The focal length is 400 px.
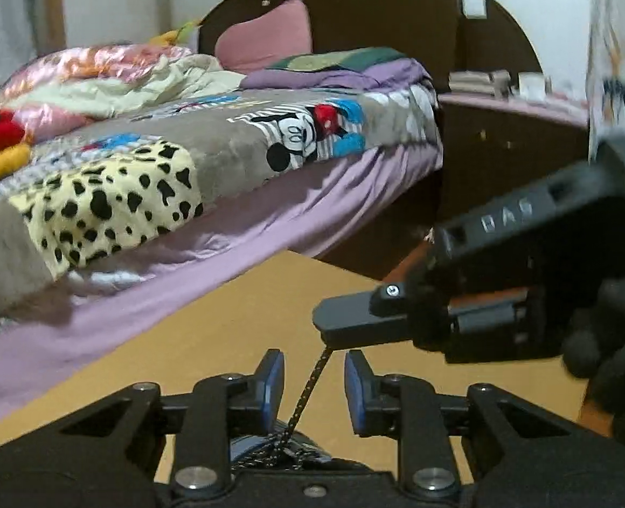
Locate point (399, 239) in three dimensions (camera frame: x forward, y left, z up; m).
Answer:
(1.247, -0.273, 0.048)

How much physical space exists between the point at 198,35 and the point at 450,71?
4.889 ft

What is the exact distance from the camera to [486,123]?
1103 mm

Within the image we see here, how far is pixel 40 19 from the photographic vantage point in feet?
5.241

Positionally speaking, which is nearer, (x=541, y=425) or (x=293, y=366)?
(x=541, y=425)

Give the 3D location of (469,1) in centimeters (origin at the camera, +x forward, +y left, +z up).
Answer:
(120.1, -57.9, 94.3)

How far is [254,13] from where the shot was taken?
1.733m

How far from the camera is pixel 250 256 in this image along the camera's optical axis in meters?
0.706

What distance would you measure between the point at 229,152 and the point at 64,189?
0.294m

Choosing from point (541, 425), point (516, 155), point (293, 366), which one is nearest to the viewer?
point (541, 425)

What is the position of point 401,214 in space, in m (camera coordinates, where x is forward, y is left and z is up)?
(1.236, -0.276, 0.123)

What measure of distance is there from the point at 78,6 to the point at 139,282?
7.465 feet

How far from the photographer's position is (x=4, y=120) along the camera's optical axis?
624mm

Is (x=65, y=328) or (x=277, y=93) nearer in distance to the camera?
(x=65, y=328)

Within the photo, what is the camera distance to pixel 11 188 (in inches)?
19.64

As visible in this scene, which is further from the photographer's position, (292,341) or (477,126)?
(477,126)

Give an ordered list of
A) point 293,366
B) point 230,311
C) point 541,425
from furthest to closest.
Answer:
point 230,311
point 293,366
point 541,425

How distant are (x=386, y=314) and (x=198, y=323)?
0.390 metres

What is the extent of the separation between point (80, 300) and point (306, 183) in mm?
520

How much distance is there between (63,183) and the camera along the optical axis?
1.604 feet

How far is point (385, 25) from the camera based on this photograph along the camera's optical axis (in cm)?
134.8

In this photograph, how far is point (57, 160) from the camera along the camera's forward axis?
633mm

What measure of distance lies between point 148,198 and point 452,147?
0.990m
